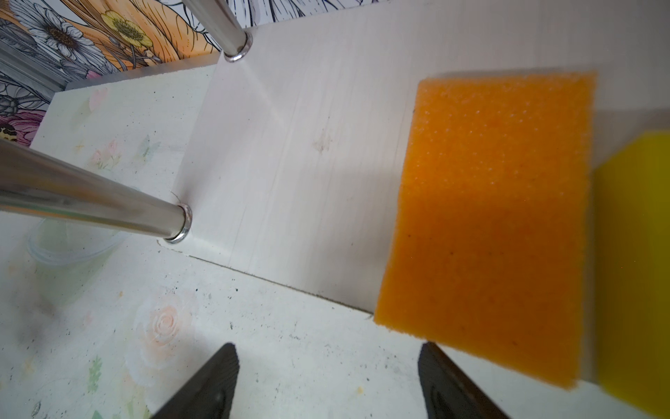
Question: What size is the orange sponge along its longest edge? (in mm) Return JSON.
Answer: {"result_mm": 114}

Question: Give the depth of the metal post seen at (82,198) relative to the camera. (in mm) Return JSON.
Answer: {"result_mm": 129}

